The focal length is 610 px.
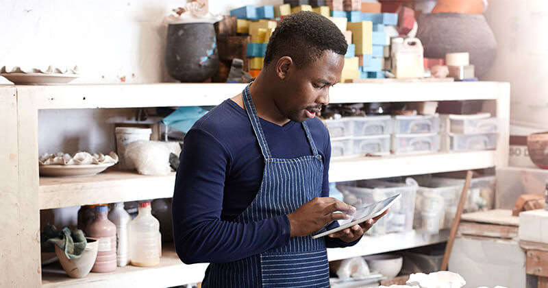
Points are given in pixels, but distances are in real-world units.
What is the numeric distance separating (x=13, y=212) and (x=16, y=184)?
10 cm

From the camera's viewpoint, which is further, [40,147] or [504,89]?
[504,89]

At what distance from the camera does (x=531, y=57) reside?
12.3ft

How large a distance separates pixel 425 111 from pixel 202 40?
1416 millimetres

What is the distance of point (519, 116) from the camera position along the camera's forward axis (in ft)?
12.5

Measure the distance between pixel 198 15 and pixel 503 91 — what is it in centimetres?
193

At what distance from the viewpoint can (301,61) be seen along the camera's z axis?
4.97 ft

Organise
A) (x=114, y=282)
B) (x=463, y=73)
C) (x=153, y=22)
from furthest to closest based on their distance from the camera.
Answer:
(x=463, y=73) > (x=153, y=22) > (x=114, y=282)

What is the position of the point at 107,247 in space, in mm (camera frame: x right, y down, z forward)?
(-703, 434, 2576)

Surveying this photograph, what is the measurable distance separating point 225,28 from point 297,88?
1742 mm

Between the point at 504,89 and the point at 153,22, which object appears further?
the point at 504,89

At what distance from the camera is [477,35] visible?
3.69 m

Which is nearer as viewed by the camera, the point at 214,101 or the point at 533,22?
the point at 214,101

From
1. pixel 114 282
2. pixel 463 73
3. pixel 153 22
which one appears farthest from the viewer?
pixel 463 73

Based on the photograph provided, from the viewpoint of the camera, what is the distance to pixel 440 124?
3.63 meters

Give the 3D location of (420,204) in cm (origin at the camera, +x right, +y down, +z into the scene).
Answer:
(82, 34, 343)

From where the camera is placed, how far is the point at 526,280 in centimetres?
312

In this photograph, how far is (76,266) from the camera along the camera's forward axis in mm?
2459

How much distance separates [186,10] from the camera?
9.77 ft

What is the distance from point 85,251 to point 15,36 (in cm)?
103

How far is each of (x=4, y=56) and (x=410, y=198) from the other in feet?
7.13

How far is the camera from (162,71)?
3139 millimetres

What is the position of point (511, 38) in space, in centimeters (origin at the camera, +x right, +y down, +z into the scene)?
(149, -66, 385)
